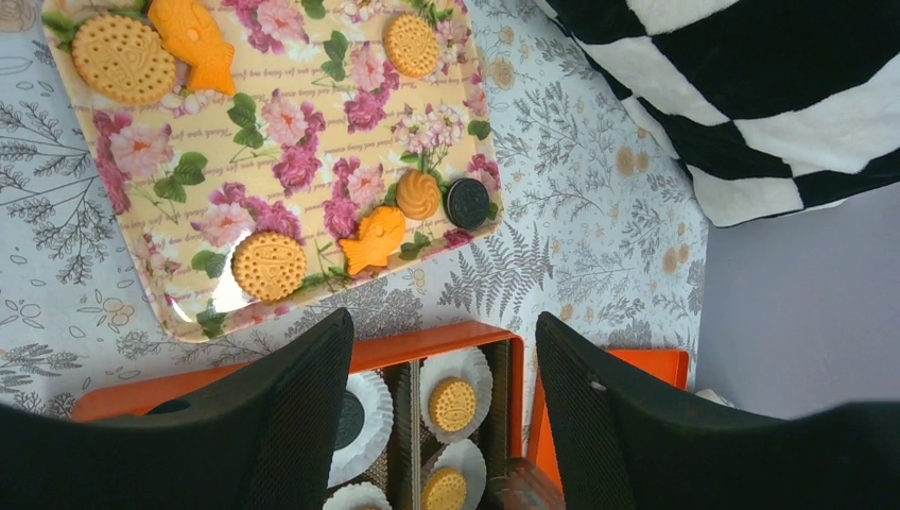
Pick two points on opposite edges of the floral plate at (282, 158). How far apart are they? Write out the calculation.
Real span ≈ 30.3 cm
Opposite edges: (101, 180), (473, 42)
Span in the image = √((473 − 101)² + (180 − 42)²) = 397 px
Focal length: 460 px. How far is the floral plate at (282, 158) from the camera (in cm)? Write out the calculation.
Distance = focal length × real span / span in the image = 460 × 30.3 / 397 = 35.1 cm
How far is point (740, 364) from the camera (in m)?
0.760
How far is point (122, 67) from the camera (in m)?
0.258
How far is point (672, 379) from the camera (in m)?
0.697
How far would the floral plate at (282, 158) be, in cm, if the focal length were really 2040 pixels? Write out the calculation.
Distance = focal length × real span / span in the image = 2040 × 30.3 / 397 = 155.7 cm
